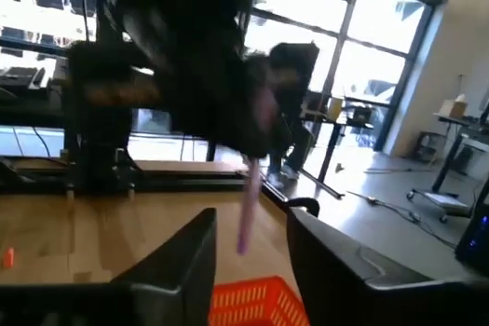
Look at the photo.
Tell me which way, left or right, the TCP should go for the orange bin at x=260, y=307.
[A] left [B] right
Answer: B
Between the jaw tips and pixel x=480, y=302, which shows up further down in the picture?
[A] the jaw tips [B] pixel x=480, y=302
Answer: B
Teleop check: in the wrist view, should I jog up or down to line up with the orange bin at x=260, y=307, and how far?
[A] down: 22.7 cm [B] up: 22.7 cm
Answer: A
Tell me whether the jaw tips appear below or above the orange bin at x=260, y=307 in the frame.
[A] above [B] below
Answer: A
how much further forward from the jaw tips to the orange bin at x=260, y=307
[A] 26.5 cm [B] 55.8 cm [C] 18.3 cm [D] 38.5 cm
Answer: C
